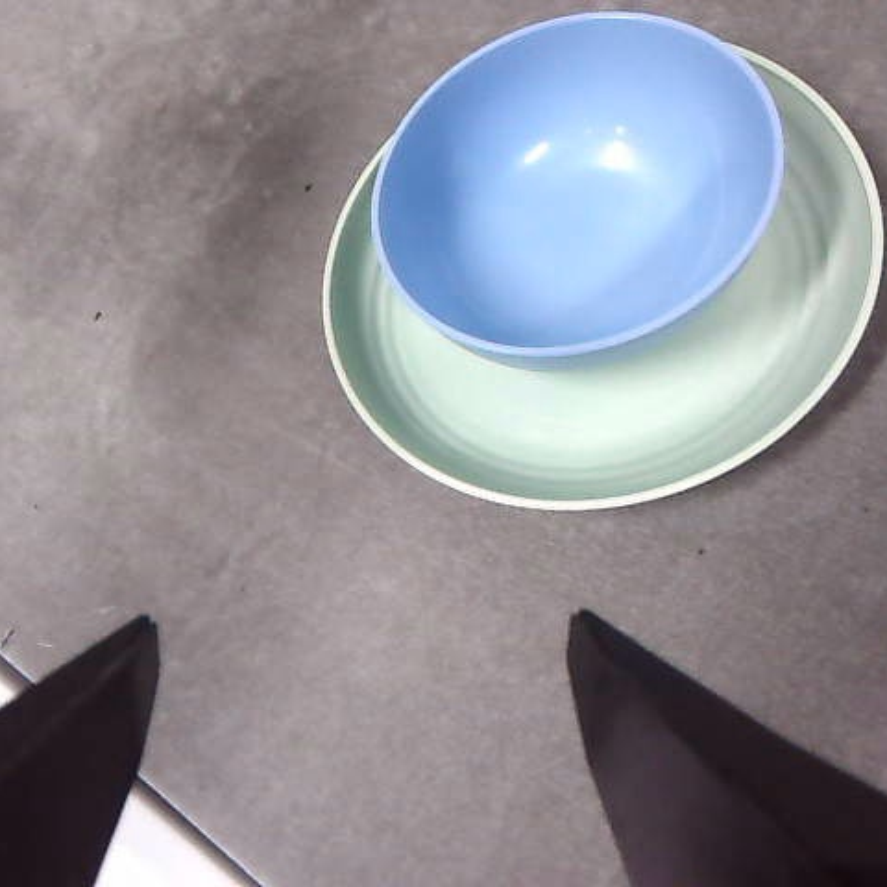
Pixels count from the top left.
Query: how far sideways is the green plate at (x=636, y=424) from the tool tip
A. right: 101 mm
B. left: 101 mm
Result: A.
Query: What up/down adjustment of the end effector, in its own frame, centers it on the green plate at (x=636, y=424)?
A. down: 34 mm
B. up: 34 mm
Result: A.
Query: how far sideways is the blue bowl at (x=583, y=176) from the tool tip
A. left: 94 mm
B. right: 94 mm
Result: B.
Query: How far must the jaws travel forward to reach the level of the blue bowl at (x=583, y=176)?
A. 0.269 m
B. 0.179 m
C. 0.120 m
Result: A.
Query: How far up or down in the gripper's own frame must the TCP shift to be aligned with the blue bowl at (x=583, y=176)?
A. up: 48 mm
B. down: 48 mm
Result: A.
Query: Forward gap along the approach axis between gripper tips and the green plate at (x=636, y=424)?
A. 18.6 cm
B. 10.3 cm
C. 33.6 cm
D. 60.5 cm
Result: A.
